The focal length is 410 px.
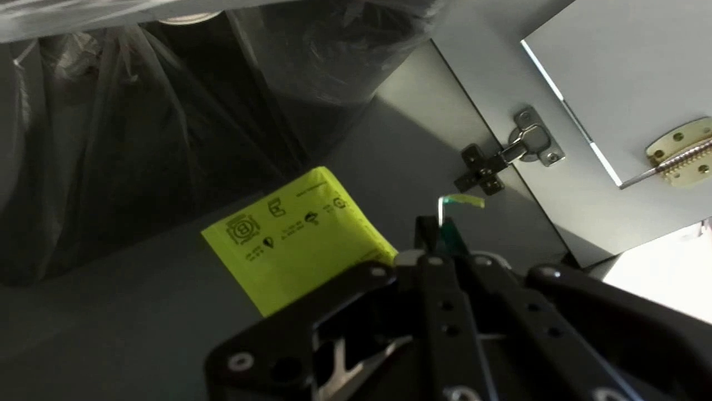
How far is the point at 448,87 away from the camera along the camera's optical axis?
0.412 m

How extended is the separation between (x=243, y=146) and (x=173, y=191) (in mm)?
104

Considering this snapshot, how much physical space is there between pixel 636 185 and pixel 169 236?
50.1 cm

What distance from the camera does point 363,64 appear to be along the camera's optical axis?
0.400 m

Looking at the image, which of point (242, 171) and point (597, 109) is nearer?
point (597, 109)

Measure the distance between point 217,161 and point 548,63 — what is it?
1.262 feet

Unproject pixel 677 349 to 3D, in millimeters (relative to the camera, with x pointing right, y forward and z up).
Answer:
(72, 93, -34)

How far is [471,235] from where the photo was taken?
460 millimetres

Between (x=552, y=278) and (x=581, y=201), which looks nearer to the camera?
(x=552, y=278)

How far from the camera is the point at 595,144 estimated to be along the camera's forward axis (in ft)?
1.140

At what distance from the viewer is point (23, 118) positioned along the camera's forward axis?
346 mm

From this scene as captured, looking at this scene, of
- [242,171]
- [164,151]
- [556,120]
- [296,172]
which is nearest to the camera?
[556,120]

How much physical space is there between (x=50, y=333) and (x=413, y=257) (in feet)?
1.615

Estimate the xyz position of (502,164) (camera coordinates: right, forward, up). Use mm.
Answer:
(136, 385, 36)

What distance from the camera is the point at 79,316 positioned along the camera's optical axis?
464 mm

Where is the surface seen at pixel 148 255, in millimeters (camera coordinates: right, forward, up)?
(-256, 498, -66)

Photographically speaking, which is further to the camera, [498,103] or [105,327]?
[105,327]

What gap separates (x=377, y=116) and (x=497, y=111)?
0.160 metres

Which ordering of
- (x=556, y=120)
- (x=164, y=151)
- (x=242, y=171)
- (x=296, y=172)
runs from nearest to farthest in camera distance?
(x=556, y=120)
(x=164, y=151)
(x=242, y=171)
(x=296, y=172)

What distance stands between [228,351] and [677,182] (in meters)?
0.374

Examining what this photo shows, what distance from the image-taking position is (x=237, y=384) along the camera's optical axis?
8.1cm

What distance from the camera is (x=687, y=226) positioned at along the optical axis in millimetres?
334

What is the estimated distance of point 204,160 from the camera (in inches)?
19.86
